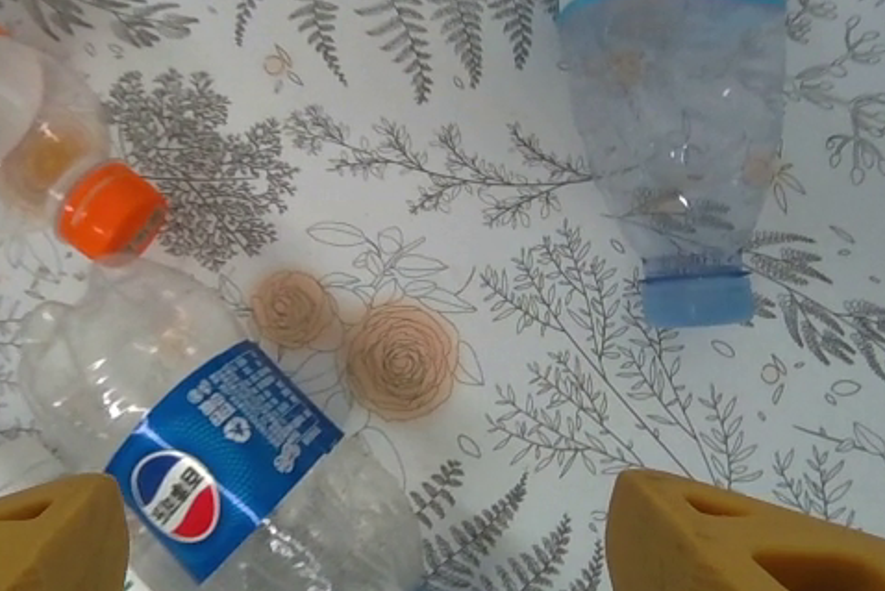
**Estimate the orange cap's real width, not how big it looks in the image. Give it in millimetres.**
Roughly 28 mm

